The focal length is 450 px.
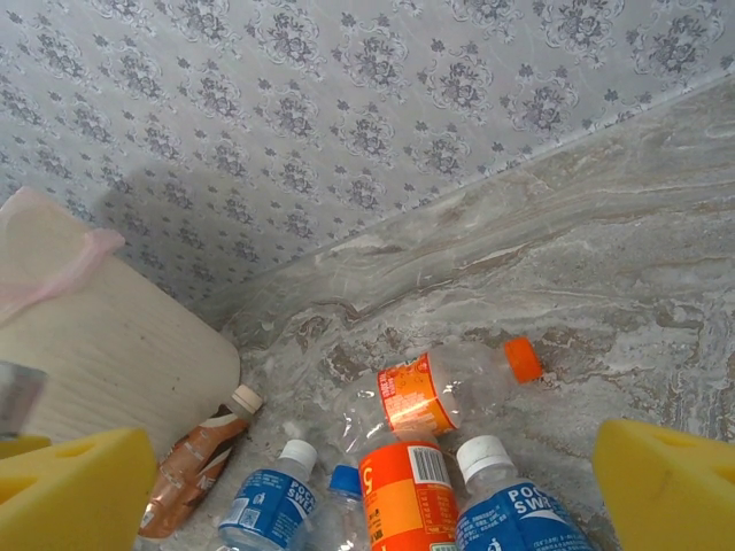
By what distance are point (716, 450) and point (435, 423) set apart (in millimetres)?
249

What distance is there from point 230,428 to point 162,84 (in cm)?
38.3

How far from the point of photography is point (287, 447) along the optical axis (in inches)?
15.35

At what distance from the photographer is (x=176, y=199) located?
63.0cm

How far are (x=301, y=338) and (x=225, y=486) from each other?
0.571 ft

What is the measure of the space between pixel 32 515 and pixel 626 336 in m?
0.324

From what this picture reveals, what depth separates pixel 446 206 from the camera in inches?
20.04

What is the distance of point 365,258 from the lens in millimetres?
546

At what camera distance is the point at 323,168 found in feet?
1.799

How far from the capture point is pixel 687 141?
1.186 feet

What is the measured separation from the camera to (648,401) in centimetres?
26.9

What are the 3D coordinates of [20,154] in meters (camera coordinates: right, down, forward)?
(-0.479, -0.167, 0.609)

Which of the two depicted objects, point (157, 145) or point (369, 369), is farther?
point (157, 145)

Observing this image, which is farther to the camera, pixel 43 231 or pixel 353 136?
pixel 353 136

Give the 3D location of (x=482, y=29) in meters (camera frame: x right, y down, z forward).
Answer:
(0.102, -0.222, 0.399)

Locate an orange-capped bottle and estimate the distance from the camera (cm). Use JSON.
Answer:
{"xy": [443, 390], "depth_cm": 30.8}

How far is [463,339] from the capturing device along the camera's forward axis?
1.260 ft

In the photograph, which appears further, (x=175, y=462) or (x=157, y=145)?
(x=157, y=145)
